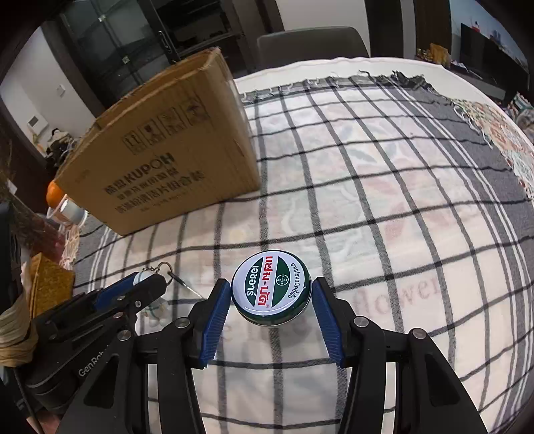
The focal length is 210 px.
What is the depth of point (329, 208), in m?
0.202
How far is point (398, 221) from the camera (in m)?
0.175
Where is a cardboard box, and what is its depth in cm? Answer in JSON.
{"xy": [169, 151], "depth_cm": 16.1}
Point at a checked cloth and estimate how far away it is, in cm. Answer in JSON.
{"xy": [393, 201], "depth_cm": 18.6}
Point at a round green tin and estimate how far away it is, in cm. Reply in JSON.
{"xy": [271, 289], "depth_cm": 11.1}
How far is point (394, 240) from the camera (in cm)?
16.8
